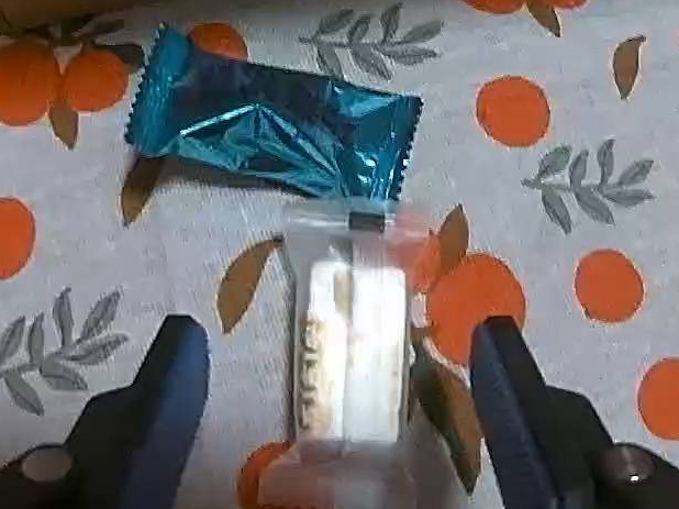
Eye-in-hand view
<question>To head to the white snack pack, should the blue wrapper move down or up in the image?</question>
<answer>down</answer>
<question>Is the blue wrapper narrow enough for a parallel gripper with a 0.06 metres stroke? Yes or no?</question>
<answer>Yes.</answer>
